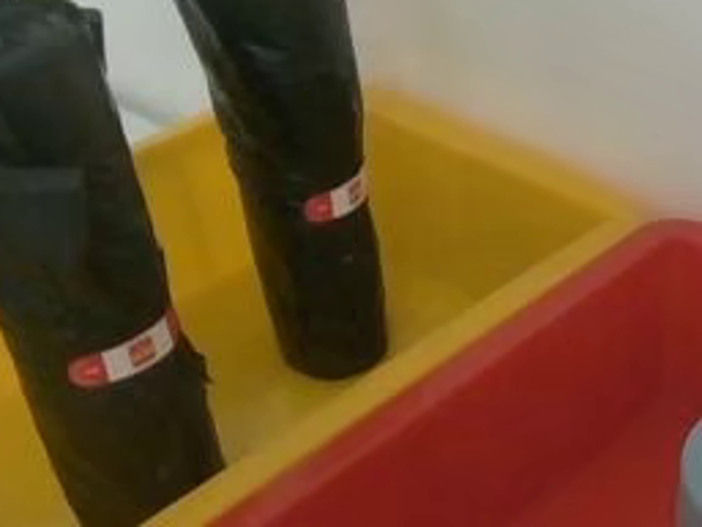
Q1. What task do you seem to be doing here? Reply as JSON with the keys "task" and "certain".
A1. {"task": "possibly picking up or placing black rolls in coloured bins", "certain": false}

Q2. How far away does the red-and-white label @ x=129, y=353 sit from the point where this was shot in mm?
A2. 293

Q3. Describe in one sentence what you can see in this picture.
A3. Two black plastic-looking rolls, each with a red-and-white band around it, stand in a yellow bin beside a red bin, with a pale wall behind.

Q4. What's the distance to the spot at pixel x=326, y=102 from the camera position in mm?
A4. 331

Q5. what is distance between the bag @ x=80, y=285 and the spot at pixel x=326, y=102
Give it in mm.
A5. 98

Q6. Quick one: the bag @ x=80, y=285 nearer the lens than the spot at pixel x=564, y=173?
A6. yes

